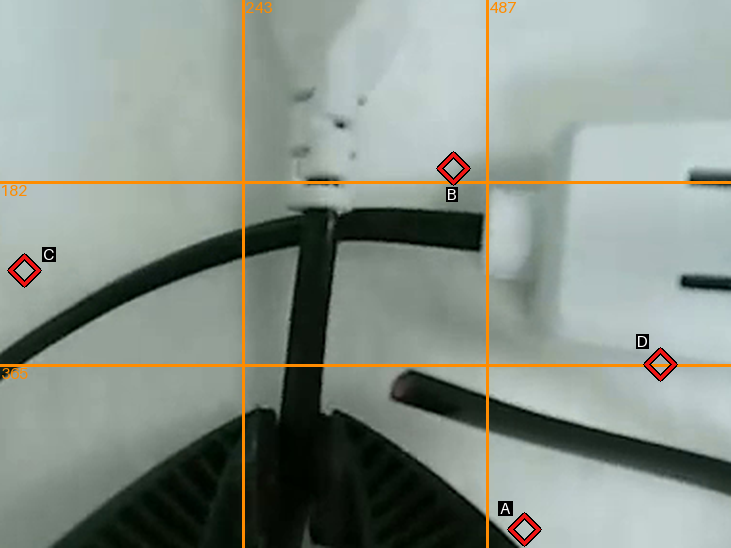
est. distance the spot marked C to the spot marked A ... 9 centimetres.
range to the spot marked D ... 13 centimetres.
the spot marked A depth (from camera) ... 13 centimetres.
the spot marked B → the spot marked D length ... 4 centimetres.
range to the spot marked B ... 13 centimetres.
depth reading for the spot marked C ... 13 centimetres.
